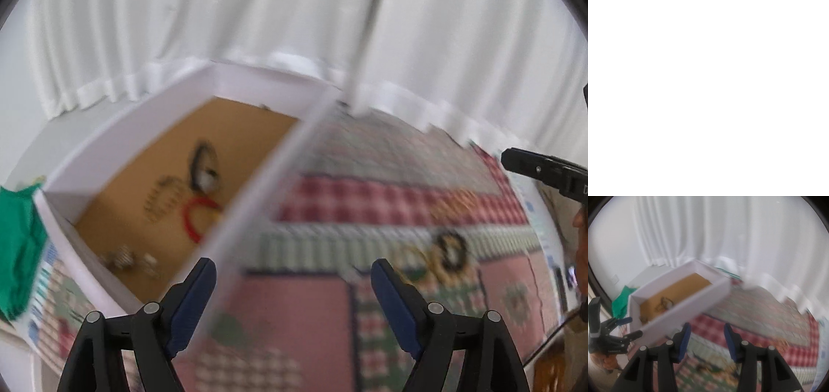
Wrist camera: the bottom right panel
Say the depth of the white box @ x=684, y=304. Give it in mm. Leave out the unit. 299
which of point x=709, y=263 and point x=693, y=293 does the camera see from farther away point x=709, y=263
Tell me how far into the scene point x=648, y=353 sits, measured from the camera. Give it in mm. Leave out the unit. 60
How far back from point x=644, y=342 is point x=768, y=275 along the optical axis? Give it in mm. Leave out the unit. 88
Find the depth of point x=703, y=288. Give it in mm. Leave out the unit. 487
what is distance of point x=677, y=358 to the camera
Give it in mm. Leave out the unit. 64
Tell me the distance between point x=703, y=288 and point x=768, y=275. Give it in mm. Leave out the unit. 347
